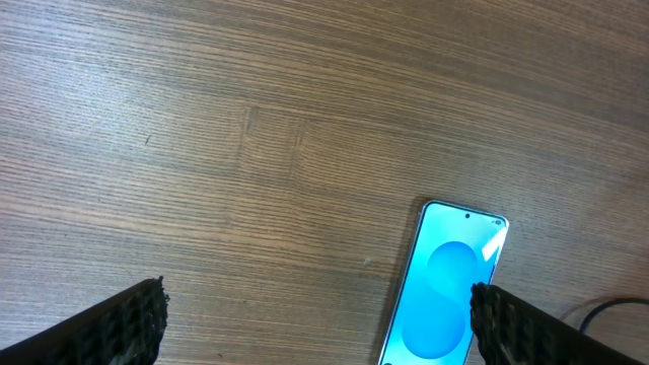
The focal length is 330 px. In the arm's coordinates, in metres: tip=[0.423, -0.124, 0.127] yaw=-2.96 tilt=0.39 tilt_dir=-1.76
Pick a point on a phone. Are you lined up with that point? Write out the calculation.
Phone: pixel (460, 234)
Going straight down, the gripper lands at: (293, 213)
Error right in the image ≈ 0.125 m
Error up in the image ≈ -0.018 m
Image right, in the arm's axes = (cos(yaw), sin(yaw)) = (cos(-2.96), sin(-2.96)) = (-0.984, -0.181)
Image up, in the arm's axes = (-sin(yaw), cos(yaw)) = (0.181, -0.984)
Move = error right * image right + error up * image up = 0.125 * (-0.984, -0.181) + (-0.018) * (0.181, -0.984) = (-0.126, -0.005) m
Goal = tip + move = (0.423, -0.124) + (-0.126, -0.005) = (0.297, -0.129) m
Length of the move = sqrt((-0.126)^2 + (-0.005)^2) = 0.126 m
Lined up (within 0.02 m)? 0.126 >= 0.02, so no
